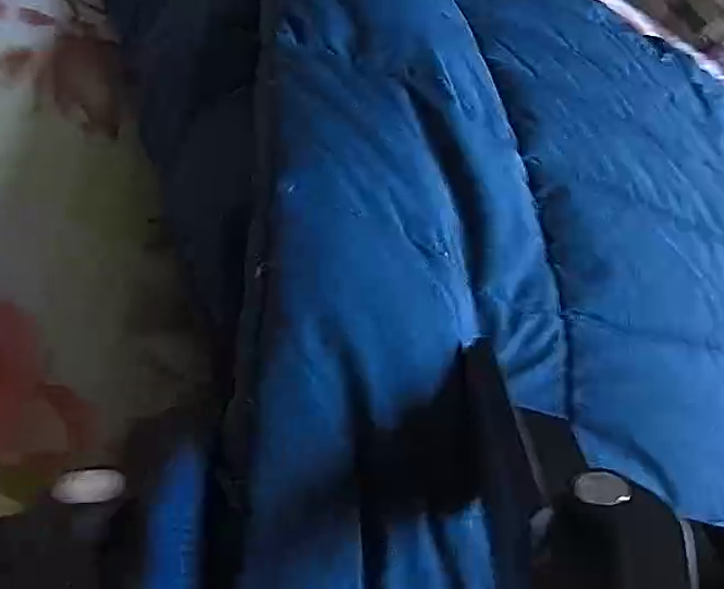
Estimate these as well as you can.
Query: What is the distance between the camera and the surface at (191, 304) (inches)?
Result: 6.8 in
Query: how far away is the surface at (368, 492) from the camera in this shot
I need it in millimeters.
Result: 102 mm
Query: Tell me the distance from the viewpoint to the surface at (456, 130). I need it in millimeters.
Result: 139 mm
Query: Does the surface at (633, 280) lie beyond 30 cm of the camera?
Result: no
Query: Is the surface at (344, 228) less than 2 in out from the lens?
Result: no
